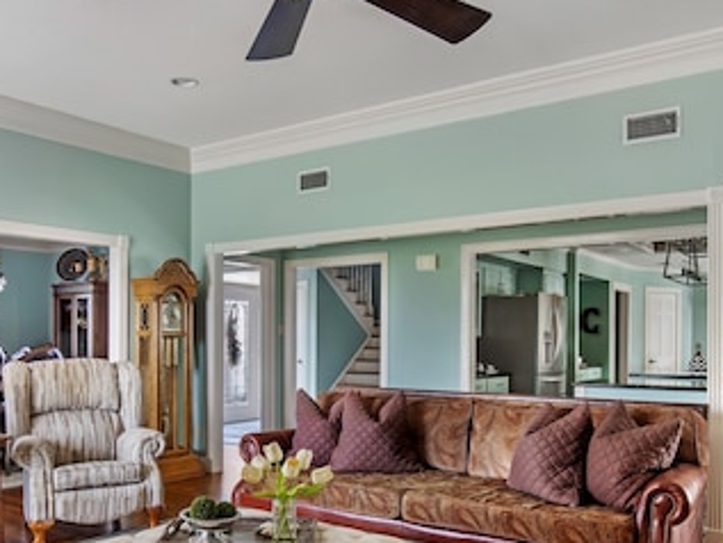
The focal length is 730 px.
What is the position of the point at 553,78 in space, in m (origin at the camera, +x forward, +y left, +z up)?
(4.58, -1.14, 1.15)

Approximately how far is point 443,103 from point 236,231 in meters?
2.07

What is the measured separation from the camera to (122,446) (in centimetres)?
440

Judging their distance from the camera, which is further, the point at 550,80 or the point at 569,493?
the point at 550,80

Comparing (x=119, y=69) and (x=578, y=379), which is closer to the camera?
(x=119, y=69)

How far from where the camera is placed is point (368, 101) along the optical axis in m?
5.09

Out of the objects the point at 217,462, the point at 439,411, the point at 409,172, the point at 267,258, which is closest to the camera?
the point at 439,411

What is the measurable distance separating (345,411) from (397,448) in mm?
384

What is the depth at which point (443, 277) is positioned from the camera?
6.47m

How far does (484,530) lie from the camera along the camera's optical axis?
11.1 feet

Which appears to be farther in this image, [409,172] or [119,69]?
[409,172]

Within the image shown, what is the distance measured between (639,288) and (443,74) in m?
7.47

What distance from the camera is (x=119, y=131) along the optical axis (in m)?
5.69

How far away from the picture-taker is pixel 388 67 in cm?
445

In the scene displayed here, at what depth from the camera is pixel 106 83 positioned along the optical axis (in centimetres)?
462

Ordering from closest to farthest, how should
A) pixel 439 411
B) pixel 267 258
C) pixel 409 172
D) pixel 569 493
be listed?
1. pixel 569 493
2. pixel 439 411
3. pixel 409 172
4. pixel 267 258

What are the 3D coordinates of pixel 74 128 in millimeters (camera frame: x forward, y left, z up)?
(5403, 2152, 1056)

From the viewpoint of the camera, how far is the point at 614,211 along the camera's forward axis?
443 centimetres

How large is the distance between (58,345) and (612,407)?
23.8 feet

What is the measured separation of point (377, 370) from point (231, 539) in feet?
21.4

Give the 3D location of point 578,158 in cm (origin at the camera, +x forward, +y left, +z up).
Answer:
(453, -129, 66)

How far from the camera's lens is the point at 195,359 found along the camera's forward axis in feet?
20.6

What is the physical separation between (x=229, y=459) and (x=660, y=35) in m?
5.25
